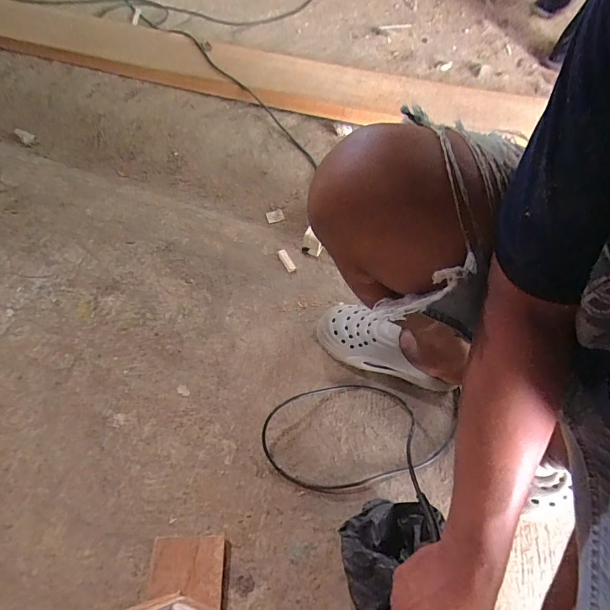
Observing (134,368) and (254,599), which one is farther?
(134,368)

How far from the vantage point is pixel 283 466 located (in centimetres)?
67.1

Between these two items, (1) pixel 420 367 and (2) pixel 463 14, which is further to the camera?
(2) pixel 463 14

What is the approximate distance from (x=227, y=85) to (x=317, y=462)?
3.821 feet

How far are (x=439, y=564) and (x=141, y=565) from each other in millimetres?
425

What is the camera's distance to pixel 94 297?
839 millimetres

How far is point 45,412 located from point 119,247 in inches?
15.89

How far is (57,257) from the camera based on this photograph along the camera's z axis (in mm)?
897

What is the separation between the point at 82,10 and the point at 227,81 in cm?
96.1

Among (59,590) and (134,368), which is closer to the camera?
(59,590)

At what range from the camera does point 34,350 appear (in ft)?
2.512

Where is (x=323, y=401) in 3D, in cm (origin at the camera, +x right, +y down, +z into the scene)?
(3.4, 17.5, 73.9)

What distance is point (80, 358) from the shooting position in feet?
2.497

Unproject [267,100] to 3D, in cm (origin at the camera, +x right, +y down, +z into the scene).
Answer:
(-11.8, -63.2, 126.1)

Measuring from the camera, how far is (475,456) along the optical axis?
38.9 centimetres

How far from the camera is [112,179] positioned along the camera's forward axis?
1.097m

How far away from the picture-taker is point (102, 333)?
0.796m

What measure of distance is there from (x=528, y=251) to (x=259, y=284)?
625mm

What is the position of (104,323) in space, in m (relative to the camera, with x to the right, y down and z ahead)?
(-0.404, 0.037, 0.809)

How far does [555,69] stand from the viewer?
4.890 feet

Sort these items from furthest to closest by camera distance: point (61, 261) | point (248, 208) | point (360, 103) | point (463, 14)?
point (463, 14) → point (360, 103) → point (248, 208) → point (61, 261)

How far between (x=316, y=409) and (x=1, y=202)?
36.55 inches

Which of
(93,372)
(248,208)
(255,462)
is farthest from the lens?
(248,208)
